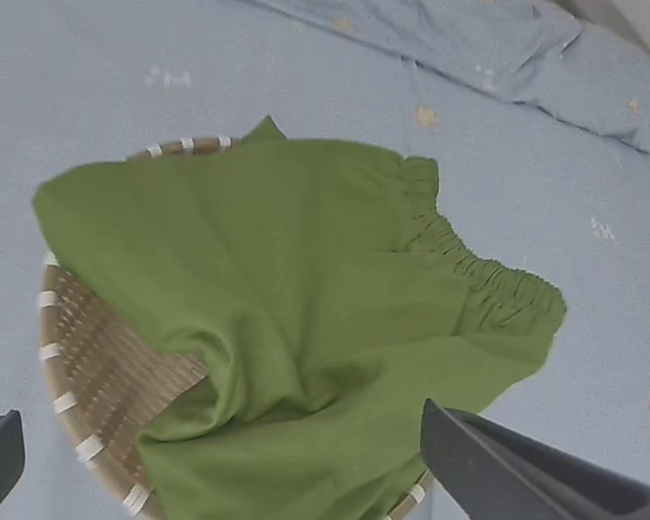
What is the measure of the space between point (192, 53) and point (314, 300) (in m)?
0.358

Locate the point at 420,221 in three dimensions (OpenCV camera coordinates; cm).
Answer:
(6.7, -2.6, 30.7)

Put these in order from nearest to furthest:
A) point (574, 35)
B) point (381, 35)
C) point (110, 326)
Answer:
point (110, 326) < point (381, 35) < point (574, 35)

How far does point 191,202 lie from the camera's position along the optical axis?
22.8 centimetres

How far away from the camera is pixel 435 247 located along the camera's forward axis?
30.2 centimetres

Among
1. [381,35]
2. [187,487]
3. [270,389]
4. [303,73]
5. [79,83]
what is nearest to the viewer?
[187,487]

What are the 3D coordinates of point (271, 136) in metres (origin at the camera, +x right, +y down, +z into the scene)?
(-0.037, -0.089, 0.304)

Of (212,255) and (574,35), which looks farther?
(574,35)

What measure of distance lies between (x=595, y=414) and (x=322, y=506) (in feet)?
1.244

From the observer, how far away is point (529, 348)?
0.855 ft

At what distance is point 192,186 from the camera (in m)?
0.238

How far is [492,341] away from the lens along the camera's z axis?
24.9 centimetres

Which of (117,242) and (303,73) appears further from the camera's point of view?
(303,73)

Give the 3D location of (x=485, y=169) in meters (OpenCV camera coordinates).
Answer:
(0.206, -0.110, 0.544)

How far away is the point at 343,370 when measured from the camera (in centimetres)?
21.0

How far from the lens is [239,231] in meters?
0.241

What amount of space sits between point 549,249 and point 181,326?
1.567 feet

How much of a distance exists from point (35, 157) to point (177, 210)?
21.2 cm

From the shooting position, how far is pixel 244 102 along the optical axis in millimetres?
441

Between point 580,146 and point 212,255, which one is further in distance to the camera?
point 580,146

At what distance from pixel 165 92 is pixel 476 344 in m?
0.370

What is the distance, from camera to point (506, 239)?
0.495 metres

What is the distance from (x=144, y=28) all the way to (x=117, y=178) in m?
0.344
